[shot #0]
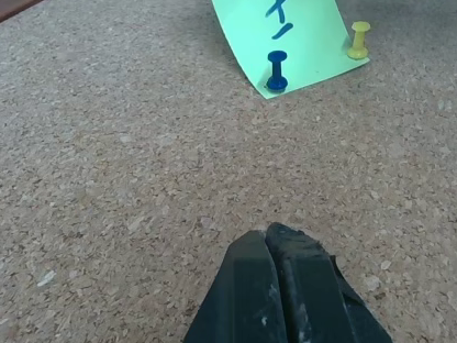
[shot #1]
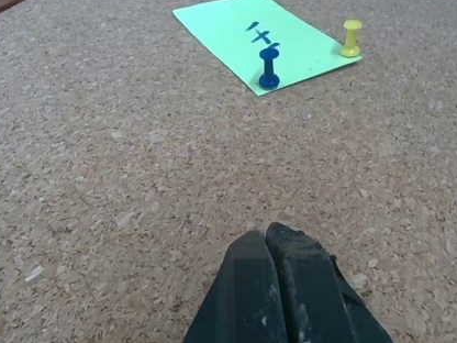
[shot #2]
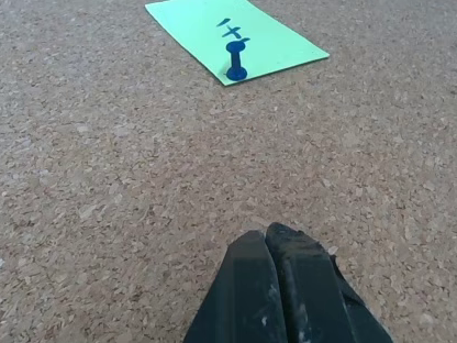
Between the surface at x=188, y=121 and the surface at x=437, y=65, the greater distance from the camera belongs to the surface at x=437, y=65.
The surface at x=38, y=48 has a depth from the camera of 175 millimeters.
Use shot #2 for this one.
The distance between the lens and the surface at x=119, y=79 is 160 millimeters.
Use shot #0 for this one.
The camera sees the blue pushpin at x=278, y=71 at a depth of 158 millimeters.
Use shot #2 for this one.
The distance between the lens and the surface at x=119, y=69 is 165 millimeters.
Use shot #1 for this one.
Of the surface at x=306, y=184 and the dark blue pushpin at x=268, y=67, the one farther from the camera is the dark blue pushpin at x=268, y=67.
